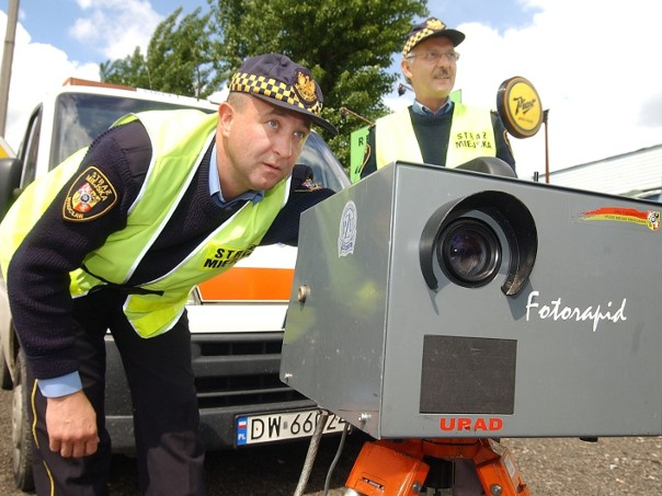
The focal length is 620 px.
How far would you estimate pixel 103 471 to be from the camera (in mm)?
1874

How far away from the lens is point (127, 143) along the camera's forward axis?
1.67m

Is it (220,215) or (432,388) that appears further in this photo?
(220,215)

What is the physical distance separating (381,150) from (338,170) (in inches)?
73.2

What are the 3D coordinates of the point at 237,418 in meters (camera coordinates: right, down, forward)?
(-0.41, 0.75, 2.71)

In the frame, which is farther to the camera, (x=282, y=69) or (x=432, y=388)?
(x=282, y=69)

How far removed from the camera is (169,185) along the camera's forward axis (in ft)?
5.67

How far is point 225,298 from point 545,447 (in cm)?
242

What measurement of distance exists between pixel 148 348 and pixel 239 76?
36.0 inches

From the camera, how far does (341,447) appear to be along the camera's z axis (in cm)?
161

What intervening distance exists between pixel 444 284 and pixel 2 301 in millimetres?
3529

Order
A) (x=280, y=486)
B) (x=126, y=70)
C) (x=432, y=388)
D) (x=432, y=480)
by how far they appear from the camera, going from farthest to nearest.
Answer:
(x=126, y=70) → (x=280, y=486) → (x=432, y=480) → (x=432, y=388)

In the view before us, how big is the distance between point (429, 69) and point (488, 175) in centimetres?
110

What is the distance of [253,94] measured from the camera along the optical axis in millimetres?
1624

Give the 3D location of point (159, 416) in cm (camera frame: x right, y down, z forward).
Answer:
(-54, 53, 194)

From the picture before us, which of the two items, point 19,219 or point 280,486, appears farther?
point 280,486

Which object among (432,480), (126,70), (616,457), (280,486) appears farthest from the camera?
(126,70)

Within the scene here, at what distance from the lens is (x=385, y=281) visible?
107 cm

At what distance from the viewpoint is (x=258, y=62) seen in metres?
1.70

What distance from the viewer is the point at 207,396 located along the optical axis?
271 cm

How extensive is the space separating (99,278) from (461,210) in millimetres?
1202

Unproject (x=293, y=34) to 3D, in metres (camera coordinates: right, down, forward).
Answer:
(-0.67, -3.79, 11.03)

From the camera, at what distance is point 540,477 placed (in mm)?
3392
